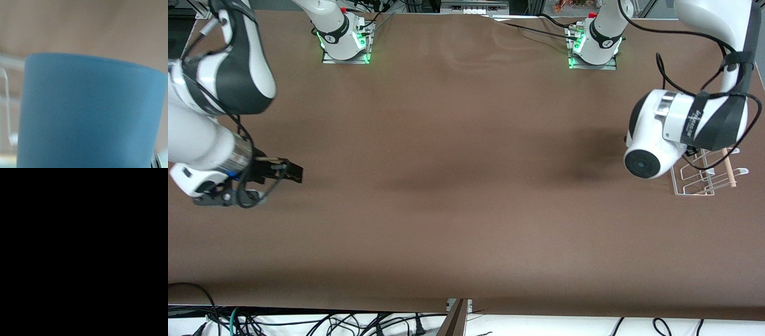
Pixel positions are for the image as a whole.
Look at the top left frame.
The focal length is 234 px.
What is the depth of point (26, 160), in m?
0.104
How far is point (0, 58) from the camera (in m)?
0.437
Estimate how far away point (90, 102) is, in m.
0.090
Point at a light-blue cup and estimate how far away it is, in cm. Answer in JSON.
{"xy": [89, 159], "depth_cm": 9.5}
